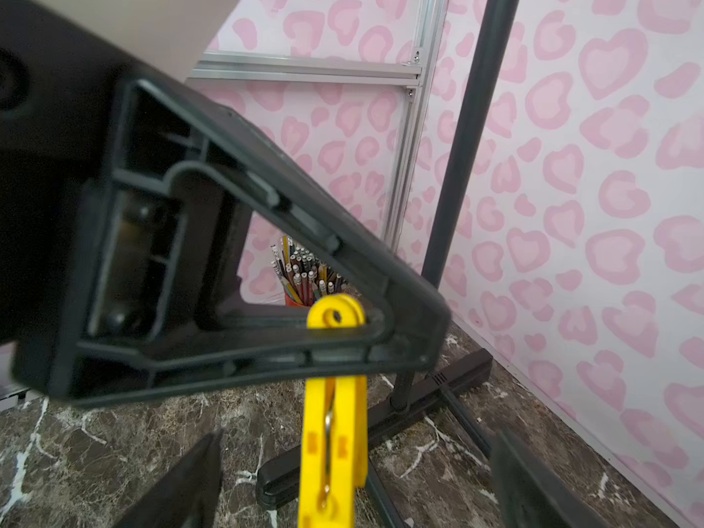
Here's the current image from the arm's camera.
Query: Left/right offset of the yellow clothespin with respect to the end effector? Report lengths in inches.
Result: Roughly 0.2 inches to the left.
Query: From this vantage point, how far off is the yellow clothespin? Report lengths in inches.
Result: It's roughly 3.0 inches from the lens.
